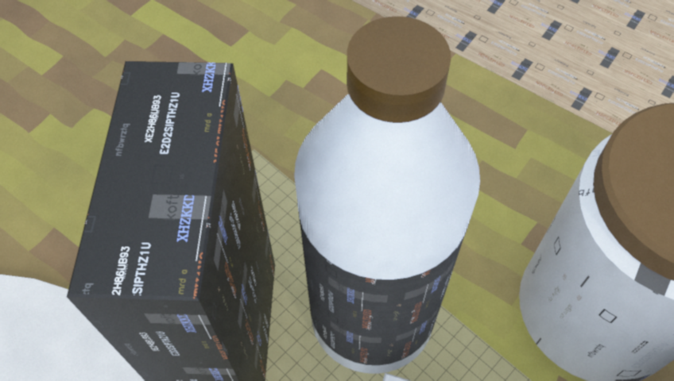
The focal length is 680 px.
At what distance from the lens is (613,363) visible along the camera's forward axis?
0.324 metres

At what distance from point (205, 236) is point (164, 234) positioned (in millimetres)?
13

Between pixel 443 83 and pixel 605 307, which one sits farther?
pixel 605 307

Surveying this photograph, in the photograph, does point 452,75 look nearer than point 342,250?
No

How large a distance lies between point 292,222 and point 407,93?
0.226 meters

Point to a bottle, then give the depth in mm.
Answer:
(385, 198), 222 mm

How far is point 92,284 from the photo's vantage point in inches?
7.82

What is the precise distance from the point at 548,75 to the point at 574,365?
1.355 m

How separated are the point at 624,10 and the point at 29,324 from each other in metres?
1.683

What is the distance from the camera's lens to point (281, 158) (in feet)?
1.413

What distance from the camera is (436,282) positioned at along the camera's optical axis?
27.4 cm

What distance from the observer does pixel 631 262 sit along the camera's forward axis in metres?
0.261

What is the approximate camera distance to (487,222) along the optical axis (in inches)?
15.99

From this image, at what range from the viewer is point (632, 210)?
25.3cm

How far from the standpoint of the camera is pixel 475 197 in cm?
24.4

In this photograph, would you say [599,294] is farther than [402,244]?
Yes

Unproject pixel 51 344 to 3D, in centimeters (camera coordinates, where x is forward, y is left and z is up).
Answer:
(35.8, 15.0, -8.1)

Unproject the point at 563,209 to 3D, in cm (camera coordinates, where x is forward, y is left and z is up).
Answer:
(30.5, -10.1, -0.8)
